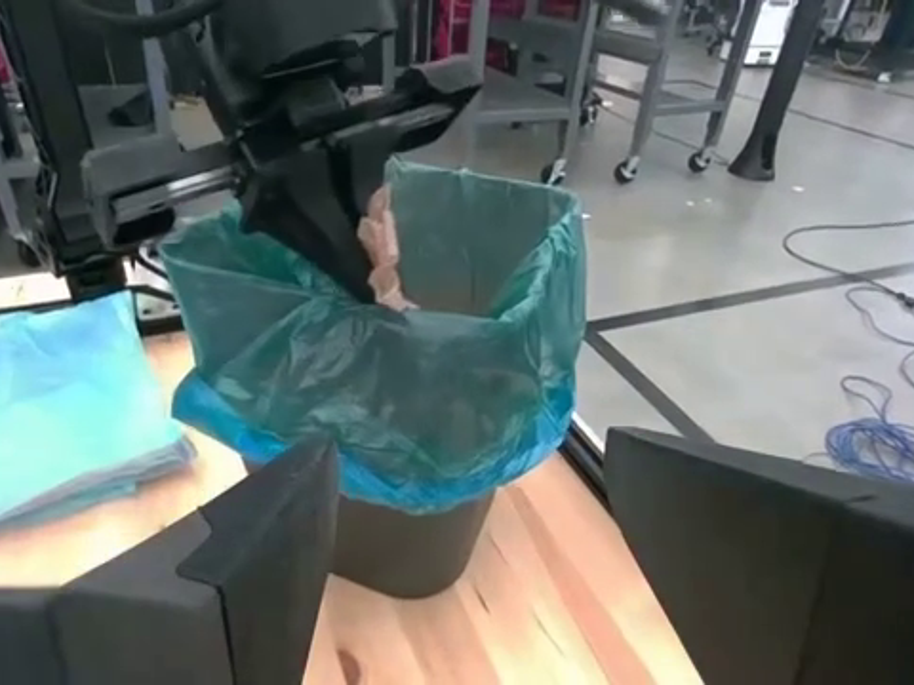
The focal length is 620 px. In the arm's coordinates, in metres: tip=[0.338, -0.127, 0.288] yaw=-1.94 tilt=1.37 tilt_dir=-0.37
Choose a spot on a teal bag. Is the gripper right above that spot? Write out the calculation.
Teal bag: pixel (393, 389)
Going straight down, the gripper lands: below the picture
Gap right in the picture ~ -0.018 m
Gap up in the picture ~ 0.129 m
Picture right, in the arm's axes = (cos(yaw), sin(yaw)) = (cos(-1.94), sin(-1.94)) = (-0.361, -0.933)
Picture up, in the arm's axes = (-sin(yaw), cos(yaw)) = (0.933, -0.361)
Move = gap right * picture right + gap up * picture up = -0.018 * (-0.361, -0.933) + 0.129 * (0.933, -0.361) = (0.127, -0.030) m
Goal = tip + move = (0.338, -0.127) + (0.127, -0.030) = (0.465, -0.157) m
Distance to move = sqrt(0.127**2 + (-0.030)**2) = 0.130 m
Lined up (within 0.02 m)? 0.130 >= 0.02, so no
